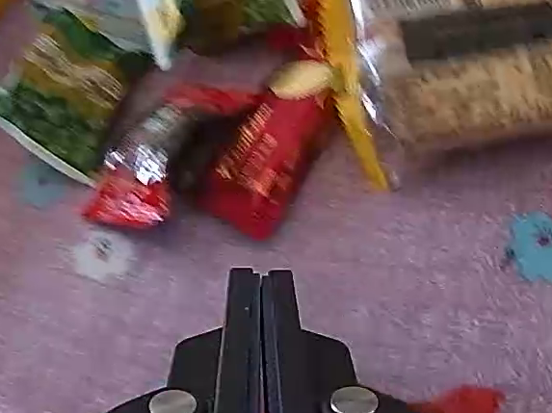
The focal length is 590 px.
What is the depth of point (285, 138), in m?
0.179
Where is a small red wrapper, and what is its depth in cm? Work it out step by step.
Pixel: (249, 190)
Edge pixels: (242, 125), (310, 164)
Size in pixels = sqrt((310 - 242)^2 + (164 - 125)^2) = 78 px
Real size ≈ 2.5 cm
Depth = focal length * real size / size in pixels = 590 * 2.5 / 78 = 18.9 cm
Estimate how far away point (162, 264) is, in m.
0.171
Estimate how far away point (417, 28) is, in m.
0.164
